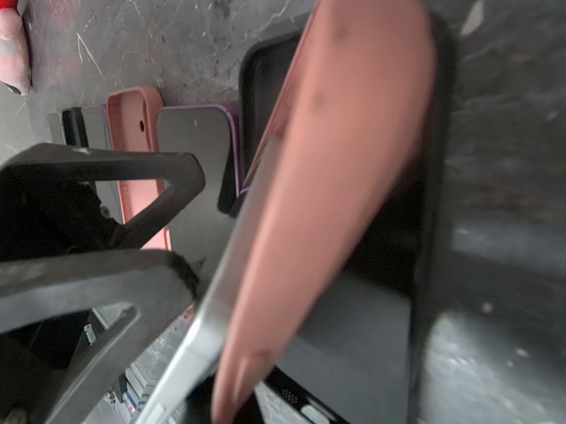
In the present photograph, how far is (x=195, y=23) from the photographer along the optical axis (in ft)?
0.47

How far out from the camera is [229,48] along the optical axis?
13.5 centimetres

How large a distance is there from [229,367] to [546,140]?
0.288 feet

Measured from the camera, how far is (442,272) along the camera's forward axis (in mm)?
105

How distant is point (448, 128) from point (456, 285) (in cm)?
4.3

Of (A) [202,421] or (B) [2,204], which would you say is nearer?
(A) [202,421]

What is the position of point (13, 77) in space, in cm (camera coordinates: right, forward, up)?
(-38.3, 36.6, 17.9)

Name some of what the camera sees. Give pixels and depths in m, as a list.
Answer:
- black case (428, 202): 0.100 m

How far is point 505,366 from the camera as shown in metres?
0.10

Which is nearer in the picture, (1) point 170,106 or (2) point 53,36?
(1) point 170,106

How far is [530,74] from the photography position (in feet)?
0.27

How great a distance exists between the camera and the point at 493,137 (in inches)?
3.47

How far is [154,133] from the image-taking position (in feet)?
0.60

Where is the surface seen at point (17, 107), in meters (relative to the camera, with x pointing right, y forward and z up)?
(-0.531, 0.519, 0.195)

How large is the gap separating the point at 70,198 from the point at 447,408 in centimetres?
15.4

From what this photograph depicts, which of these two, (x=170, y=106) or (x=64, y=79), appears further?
(x=64, y=79)

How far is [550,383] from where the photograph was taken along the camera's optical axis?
9.6 centimetres

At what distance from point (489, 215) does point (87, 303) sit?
103 millimetres
